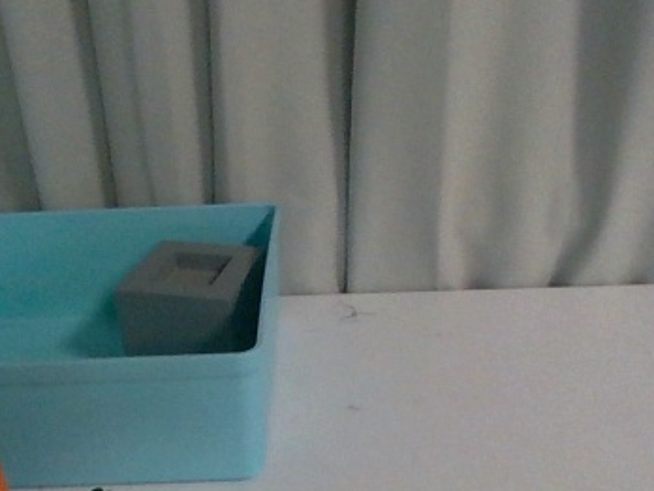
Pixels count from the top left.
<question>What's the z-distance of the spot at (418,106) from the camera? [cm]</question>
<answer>Close to 59.9 centimetres.</answer>
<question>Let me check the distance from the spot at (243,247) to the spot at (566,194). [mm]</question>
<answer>That's roughly 289 millimetres.</answer>
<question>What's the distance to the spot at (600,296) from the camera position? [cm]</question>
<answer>I'd say 68.3 centimetres.</answer>
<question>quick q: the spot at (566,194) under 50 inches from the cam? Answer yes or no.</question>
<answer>yes</answer>
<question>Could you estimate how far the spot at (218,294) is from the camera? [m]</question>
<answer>The spot at (218,294) sits about 0.521 metres away.</answer>
